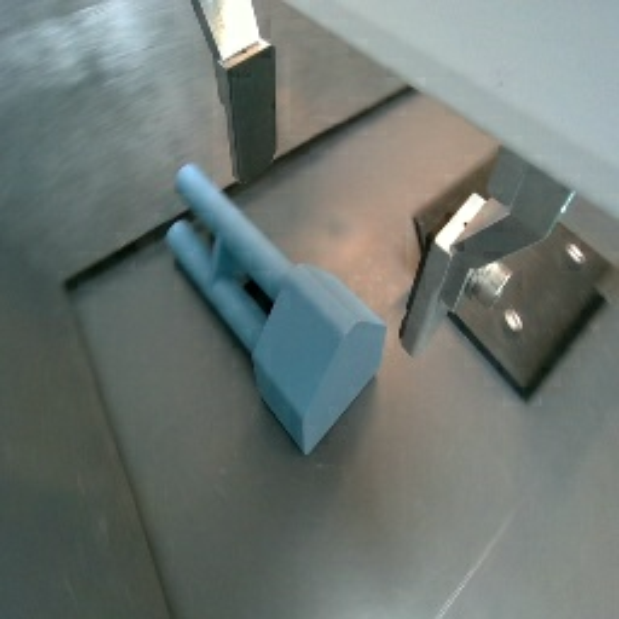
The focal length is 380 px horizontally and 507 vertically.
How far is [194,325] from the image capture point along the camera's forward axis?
0.818ft

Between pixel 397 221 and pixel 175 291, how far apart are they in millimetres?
172

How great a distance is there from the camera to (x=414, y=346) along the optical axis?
131 mm

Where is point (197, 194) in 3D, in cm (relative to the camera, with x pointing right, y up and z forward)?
(-6.7, 5.6, 24.0)

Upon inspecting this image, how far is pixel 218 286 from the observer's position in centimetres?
23.8

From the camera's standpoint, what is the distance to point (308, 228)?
0.29 m

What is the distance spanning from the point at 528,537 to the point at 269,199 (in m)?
0.24

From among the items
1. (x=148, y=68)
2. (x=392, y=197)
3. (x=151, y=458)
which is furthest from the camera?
(x=392, y=197)

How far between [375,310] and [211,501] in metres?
0.14

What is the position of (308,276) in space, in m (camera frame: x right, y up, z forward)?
(0.003, 0.013, 0.191)

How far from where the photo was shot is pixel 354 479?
204mm

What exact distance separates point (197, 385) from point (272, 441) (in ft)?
0.17

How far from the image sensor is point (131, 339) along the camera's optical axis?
243 mm

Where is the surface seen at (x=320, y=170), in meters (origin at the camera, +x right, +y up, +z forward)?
(0.016, 0.091, 0.326)

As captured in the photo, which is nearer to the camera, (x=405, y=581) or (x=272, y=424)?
(x=405, y=581)

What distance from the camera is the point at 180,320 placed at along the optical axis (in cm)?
25.1

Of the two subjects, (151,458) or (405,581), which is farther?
(151,458)

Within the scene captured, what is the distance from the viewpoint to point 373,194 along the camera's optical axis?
31.3 centimetres

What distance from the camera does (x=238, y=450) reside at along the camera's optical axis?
8.29 inches

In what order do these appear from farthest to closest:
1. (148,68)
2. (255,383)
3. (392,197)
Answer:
(392,197) > (148,68) > (255,383)

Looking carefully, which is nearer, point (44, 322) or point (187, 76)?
point (44, 322)

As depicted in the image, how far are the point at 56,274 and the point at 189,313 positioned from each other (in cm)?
9.0

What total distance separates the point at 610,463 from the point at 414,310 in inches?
6.81
